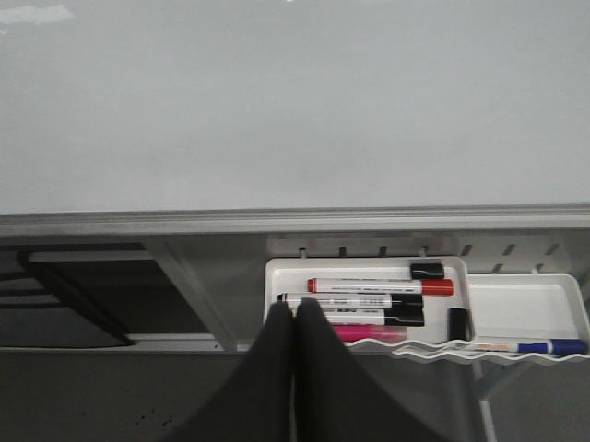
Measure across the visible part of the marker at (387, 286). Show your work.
True size: about 14.0 cm
Edge pixels: (308, 285), (453, 287)
Size in the image = sqrt((453 - 308)^2 + (287 - 285)^2) = 145 px
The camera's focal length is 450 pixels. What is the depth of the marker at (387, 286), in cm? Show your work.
Depth = focal length * true size / size in the image = 450 * 14.0 / 145 = 43.4 cm
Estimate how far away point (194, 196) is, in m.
0.329
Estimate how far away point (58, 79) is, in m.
0.298
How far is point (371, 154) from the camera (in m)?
0.304
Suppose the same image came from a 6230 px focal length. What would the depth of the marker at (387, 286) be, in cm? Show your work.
Depth = focal length * true size / size in the image = 6230 * 14.0 / 145 = 601.5 cm
